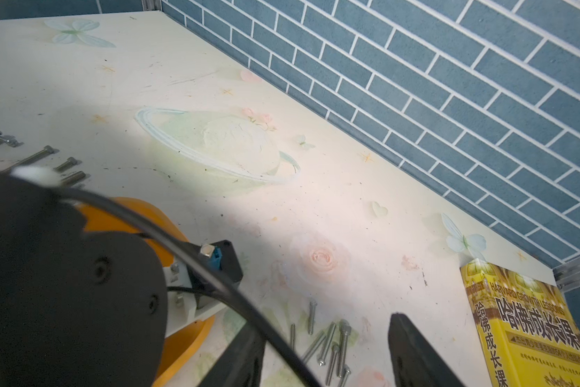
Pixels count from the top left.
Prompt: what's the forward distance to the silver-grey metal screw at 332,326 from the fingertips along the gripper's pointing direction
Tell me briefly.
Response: Approx. 12.8 cm.

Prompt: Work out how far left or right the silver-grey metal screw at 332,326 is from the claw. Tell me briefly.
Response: Roughly 1.3 cm right.

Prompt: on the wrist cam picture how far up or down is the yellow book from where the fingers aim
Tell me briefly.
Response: Looks like 24.2 cm down.

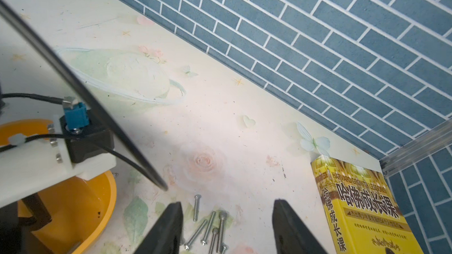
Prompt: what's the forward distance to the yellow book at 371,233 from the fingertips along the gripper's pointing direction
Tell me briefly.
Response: Approx. 14.4 cm.

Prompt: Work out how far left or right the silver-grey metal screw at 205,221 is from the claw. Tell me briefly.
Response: Roughly 2.7 cm left.

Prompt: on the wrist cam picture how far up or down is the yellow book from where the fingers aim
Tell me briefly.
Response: Looks like 26.1 cm down.

